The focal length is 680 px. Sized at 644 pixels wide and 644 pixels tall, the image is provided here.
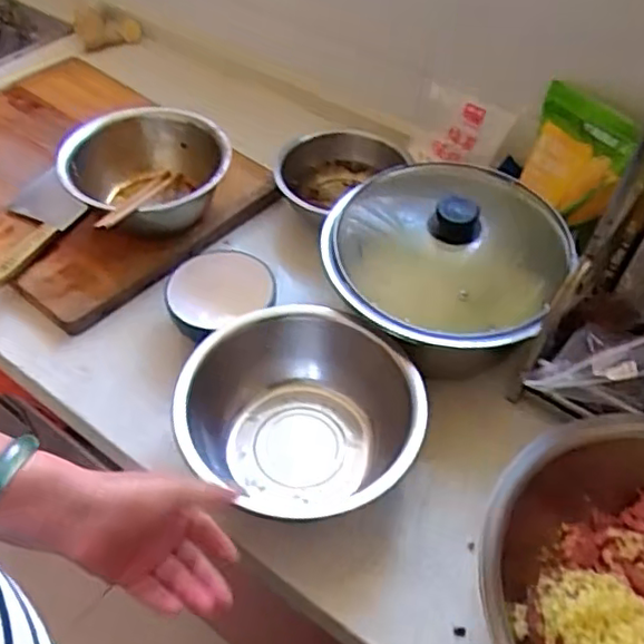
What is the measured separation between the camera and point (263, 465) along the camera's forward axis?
66.1cm

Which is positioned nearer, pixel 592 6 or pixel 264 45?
pixel 592 6

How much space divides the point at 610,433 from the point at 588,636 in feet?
0.551

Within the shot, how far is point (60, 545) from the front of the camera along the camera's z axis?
0.435m

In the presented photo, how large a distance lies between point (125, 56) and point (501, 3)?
24.20 inches

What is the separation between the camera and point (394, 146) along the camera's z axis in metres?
0.888

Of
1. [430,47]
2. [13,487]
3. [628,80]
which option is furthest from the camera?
[430,47]

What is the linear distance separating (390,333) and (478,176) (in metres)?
0.238

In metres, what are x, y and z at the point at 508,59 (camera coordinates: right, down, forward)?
(0.282, -0.396, 1.033)

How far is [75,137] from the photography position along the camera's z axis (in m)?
0.777

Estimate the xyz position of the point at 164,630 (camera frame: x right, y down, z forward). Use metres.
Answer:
(-0.290, 0.567, 1.260)

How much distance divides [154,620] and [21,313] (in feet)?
2.468

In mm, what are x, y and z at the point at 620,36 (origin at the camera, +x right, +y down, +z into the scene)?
(390, -374, 894)

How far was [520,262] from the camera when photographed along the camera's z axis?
727 millimetres

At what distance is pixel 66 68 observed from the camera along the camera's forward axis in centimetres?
101.1

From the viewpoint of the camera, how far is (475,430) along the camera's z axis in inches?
29.72

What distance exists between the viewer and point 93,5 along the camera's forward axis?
3.758 ft

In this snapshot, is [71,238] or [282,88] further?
[282,88]

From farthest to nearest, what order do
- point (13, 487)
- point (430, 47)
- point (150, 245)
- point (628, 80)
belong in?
point (430, 47), point (628, 80), point (150, 245), point (13, 487)

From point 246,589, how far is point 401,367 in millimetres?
665

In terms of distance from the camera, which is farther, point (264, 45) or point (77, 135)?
point (264, 45)

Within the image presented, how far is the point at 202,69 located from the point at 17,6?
34.4cm

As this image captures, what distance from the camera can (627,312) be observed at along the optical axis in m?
0.669
